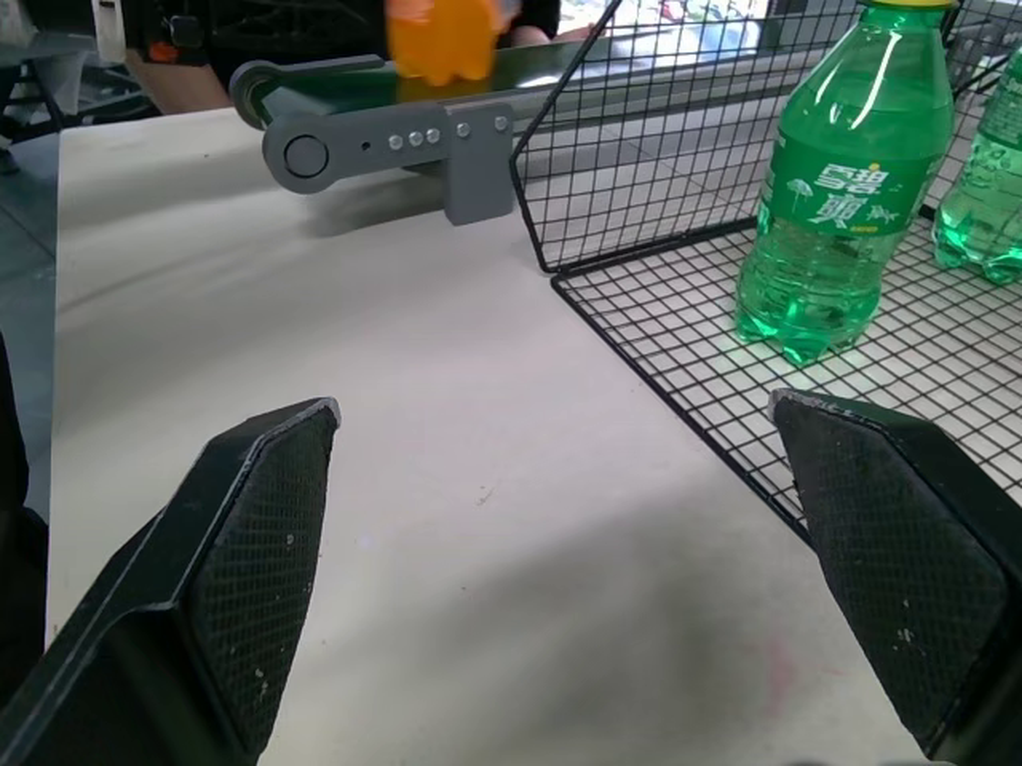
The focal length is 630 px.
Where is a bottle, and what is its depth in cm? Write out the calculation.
Pixel: (867, 123)
Edge pixels: (777, 141), (920, 204)
Span in pixels = sqrt((920 - 777)^2 + (204 - 141)^2) = 156 px
Actual span: about 5.9 cm
Depth = focal length * actual span / span in pixels = 630 * 5.9 / 156 = 23.8 cm
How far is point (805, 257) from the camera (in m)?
0.260
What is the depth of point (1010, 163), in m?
0.312
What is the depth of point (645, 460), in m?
0.239
